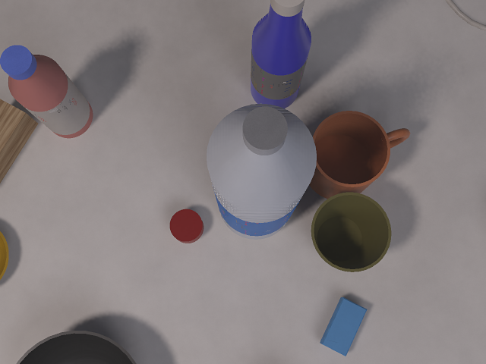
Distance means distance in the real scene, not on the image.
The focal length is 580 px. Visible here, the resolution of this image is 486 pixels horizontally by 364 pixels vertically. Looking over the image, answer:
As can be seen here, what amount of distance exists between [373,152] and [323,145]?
61 millimetres

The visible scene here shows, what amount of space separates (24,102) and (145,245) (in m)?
0.210

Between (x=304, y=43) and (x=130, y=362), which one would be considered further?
(x=130, y=362)

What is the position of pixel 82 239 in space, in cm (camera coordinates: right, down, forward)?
(-18.9, 6.7, 68.1)

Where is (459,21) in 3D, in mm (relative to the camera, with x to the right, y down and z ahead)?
(275, -204, 735)

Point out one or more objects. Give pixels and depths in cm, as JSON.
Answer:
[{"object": "block", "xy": [343, 326], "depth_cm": 64.2}]

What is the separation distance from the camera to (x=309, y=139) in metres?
0.455

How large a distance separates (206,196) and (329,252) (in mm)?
160

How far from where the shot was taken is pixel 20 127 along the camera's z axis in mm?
673

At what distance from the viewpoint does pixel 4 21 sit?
2.412 ft

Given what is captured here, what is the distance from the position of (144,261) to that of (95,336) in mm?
104

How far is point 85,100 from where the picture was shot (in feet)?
2.242

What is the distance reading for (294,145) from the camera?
0.422m

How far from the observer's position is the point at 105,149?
70.2cm

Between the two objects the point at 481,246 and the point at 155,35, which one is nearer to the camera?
the point at 481,246

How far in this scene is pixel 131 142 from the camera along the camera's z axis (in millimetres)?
704

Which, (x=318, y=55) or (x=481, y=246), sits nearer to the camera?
(x=481, y=246)

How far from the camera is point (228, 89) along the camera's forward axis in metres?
0.717
